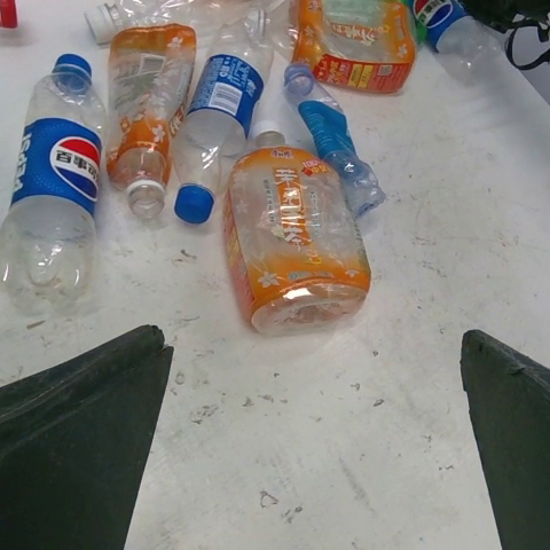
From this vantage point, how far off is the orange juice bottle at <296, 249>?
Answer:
385mm
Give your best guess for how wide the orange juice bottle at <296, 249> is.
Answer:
107mm
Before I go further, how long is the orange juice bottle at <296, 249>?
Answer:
200mm
